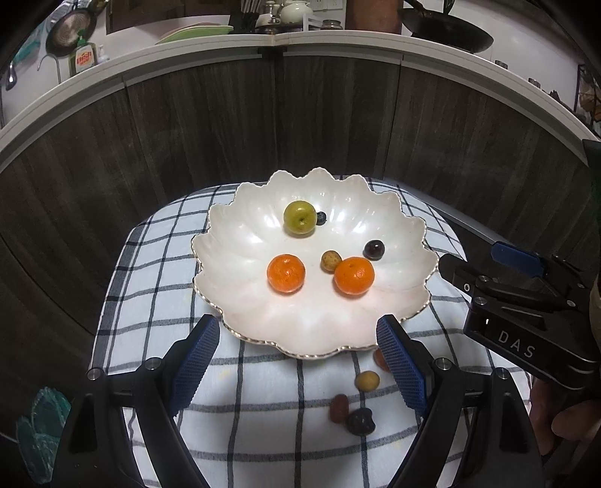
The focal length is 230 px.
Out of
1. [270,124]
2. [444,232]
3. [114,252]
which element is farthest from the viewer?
[270,124]

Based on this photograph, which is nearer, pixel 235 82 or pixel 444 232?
pixel 444 232

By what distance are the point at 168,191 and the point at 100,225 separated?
200mm

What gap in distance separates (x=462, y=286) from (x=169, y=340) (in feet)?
0.96

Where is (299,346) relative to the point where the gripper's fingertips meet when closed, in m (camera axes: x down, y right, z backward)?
(0.049, 0.002, -0.069)

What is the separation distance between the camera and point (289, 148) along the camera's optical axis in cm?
72.0

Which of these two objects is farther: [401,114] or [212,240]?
[401,114]

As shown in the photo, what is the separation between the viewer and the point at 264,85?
0.56m

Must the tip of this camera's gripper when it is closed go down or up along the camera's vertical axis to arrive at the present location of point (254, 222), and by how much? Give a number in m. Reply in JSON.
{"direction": "up", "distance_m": 0.083}

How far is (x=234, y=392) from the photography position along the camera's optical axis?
198 mm

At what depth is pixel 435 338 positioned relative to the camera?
0.23 metres

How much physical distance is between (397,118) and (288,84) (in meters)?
0.34

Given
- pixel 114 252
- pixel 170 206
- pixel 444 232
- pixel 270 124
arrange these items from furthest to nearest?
pixel 270 124, pixel 114 252, pixel 170 206, pixel 444 232

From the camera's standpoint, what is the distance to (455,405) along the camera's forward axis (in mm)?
48

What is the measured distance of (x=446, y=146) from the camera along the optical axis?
40.8cm

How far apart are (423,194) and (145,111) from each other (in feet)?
2.30

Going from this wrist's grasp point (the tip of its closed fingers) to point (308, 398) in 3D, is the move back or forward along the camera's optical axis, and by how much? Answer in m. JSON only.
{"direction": "forward", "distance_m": 0.066}

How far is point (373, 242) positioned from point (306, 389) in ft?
0.66

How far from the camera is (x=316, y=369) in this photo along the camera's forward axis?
217 mm

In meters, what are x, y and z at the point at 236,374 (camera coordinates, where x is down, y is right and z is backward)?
(0.124, -0.063, -0.212)

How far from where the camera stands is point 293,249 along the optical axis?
322 millimetres

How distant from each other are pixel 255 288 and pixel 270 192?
15.2cm

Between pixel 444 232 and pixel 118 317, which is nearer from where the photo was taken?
pixel 118 317

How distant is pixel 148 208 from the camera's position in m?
0.48

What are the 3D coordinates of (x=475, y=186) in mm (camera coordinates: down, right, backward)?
(-165, 424, -410)

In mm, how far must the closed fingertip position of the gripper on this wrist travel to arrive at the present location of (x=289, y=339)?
101

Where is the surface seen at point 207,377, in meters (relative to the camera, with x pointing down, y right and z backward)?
(0.129, -0.095, -0.206)
